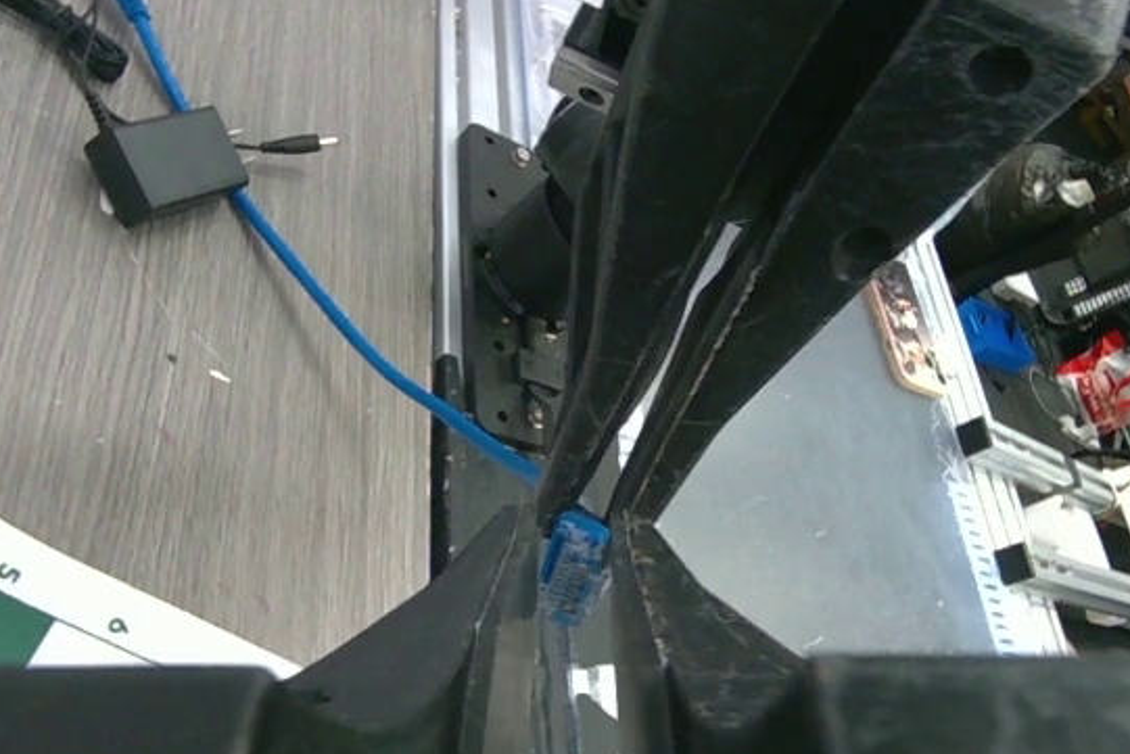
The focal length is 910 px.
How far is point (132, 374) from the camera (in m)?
0.336
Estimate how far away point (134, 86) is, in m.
0.391
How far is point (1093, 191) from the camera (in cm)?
314.9
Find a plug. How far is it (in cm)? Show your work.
Position in the image: (163, 159)
Opposite edges: (99, 182), (231, 141)
Apparent size = √((231 - 99)² + (182 - 141)²) = 138 px
Real size ≈ 5.5 cm
Distance from the camera = focal length · real size / apparent size = 910 · 5.5 / 138 = 36.3 cm
